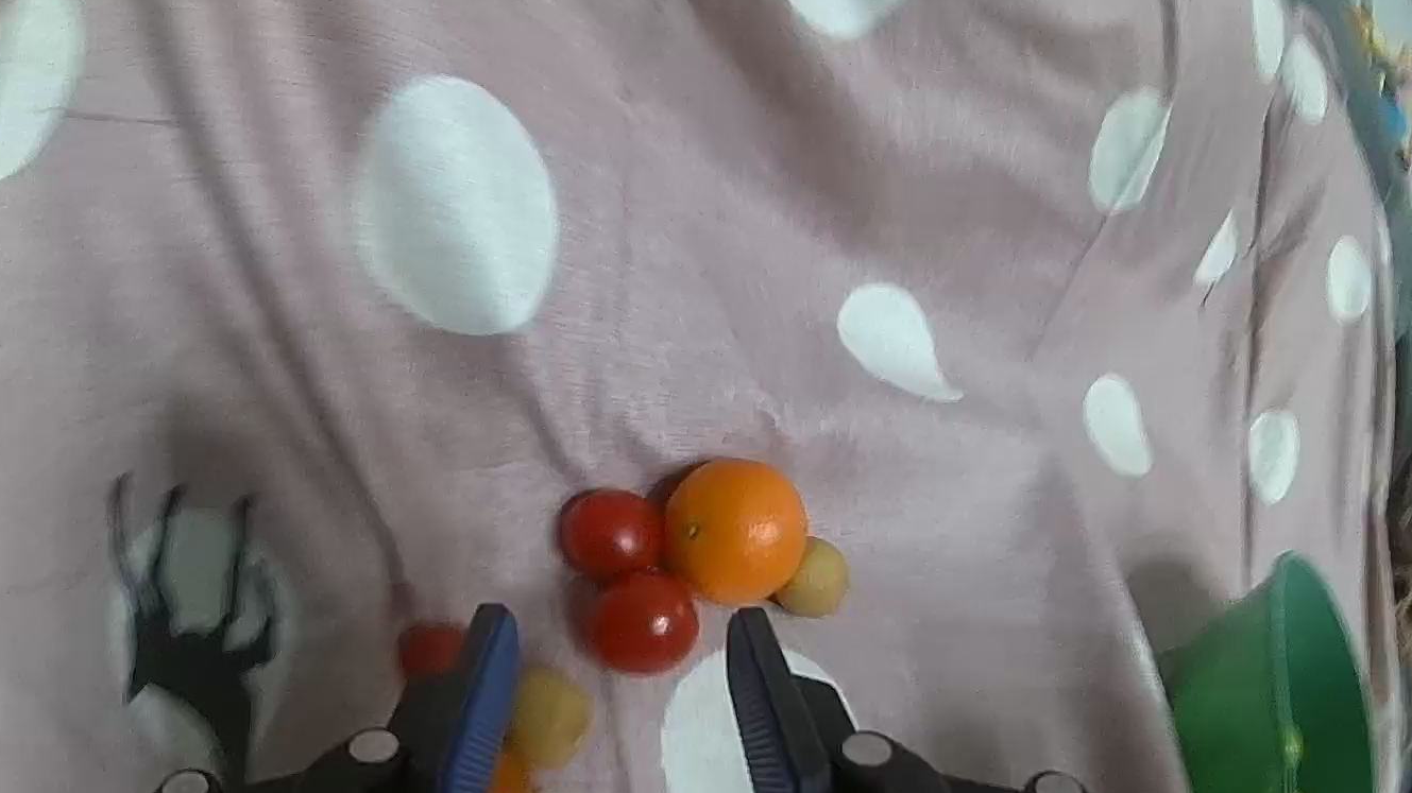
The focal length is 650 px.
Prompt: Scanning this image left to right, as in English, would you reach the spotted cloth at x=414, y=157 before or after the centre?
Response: before

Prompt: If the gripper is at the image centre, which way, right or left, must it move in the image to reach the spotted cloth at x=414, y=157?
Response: left

